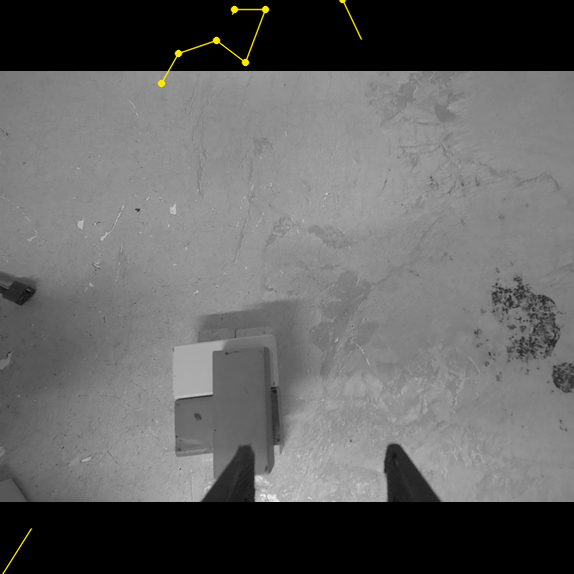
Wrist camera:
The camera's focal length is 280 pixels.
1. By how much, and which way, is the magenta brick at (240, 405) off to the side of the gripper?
39 mm to the left
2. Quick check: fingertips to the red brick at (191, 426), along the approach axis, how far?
50 mm
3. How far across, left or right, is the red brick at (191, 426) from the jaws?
70 mm to the left
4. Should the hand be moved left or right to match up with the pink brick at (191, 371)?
left
